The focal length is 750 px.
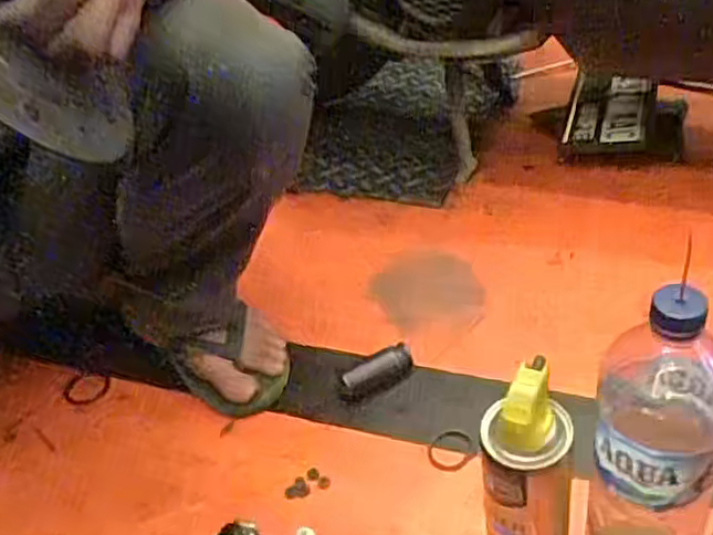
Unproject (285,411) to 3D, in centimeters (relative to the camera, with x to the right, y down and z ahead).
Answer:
(-7.0, 15.0, 80.4)

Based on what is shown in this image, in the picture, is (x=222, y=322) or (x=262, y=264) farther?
(x=262, y=264)

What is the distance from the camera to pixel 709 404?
0.48 meters

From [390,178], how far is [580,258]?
0.33m

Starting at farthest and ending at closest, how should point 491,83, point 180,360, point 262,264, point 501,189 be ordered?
point 491,83 → point 501,189 → point 262,264 → point 180,360

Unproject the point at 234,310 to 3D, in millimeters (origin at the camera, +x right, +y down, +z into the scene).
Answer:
(-131, 47, 866)

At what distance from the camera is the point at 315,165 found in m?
1.16

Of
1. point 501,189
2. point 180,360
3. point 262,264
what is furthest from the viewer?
point 501,189

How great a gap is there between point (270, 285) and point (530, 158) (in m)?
0.42

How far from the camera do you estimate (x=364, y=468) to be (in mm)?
734

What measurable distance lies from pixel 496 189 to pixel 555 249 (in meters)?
0.15

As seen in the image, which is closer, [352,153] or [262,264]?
[262,264]

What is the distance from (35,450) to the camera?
32.96 inches

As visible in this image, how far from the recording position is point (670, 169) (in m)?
1.06

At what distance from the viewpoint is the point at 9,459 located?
0.83 meters

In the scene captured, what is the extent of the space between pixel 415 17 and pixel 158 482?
25.91 inches

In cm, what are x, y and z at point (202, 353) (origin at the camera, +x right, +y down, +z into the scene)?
(-15.9, 9.1, 83.5)

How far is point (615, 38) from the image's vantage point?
100.6 centimetres

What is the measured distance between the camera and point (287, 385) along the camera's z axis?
2.678 feet

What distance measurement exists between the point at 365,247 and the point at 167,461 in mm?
356

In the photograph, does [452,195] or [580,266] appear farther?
[452,195]

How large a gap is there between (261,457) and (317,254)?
294mm

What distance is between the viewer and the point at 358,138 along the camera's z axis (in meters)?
1.12
